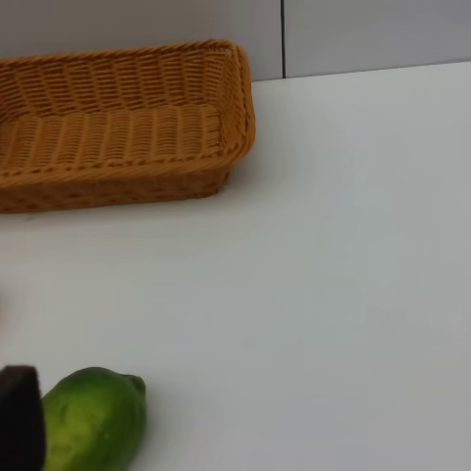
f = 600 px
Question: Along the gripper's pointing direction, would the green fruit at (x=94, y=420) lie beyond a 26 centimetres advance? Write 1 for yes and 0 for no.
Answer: 0

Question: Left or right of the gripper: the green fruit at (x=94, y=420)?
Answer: Left.

